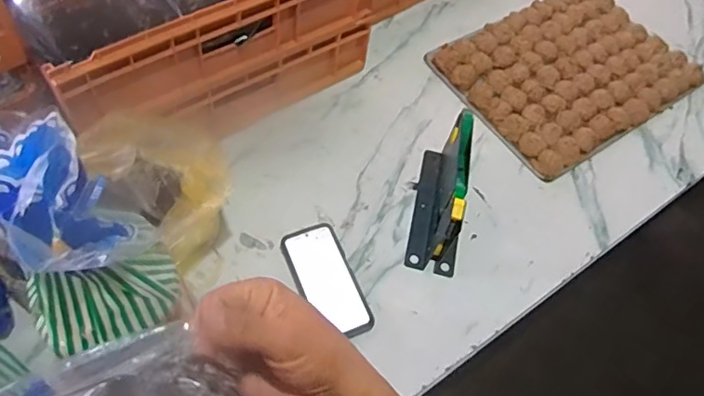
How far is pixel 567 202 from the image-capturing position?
0.861m

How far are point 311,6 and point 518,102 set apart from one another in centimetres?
41.1

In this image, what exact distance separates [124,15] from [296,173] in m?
0.331

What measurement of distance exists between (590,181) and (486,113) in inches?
8.09

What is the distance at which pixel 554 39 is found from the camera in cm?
103.8

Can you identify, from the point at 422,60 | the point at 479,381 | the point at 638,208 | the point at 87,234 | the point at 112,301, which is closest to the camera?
the point at 87,234

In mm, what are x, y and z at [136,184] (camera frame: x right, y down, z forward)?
(-303, -20, 729)

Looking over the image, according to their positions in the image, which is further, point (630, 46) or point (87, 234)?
point (630, 46)

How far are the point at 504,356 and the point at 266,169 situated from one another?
4.029ft

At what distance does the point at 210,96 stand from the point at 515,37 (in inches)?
23.72

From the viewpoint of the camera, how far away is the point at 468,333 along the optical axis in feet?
2.391

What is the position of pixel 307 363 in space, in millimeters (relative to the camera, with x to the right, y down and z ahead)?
(-26, 96, 305)

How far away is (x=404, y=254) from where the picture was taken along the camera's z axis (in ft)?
2.555

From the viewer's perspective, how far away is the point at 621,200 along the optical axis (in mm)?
875

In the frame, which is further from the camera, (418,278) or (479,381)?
(479,381)

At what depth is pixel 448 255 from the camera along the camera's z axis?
0.790 metres

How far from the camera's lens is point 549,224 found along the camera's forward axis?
83.7 centimetres

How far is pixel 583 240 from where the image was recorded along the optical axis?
825mm

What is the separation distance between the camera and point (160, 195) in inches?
28.84

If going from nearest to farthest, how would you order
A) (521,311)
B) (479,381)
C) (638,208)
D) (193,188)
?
(193,188)
(521,311)
(638,208)
(479,381)

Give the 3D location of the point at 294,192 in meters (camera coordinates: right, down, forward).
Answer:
(-0.089, -0.009, 0.809)

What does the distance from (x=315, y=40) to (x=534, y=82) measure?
16.33 inches
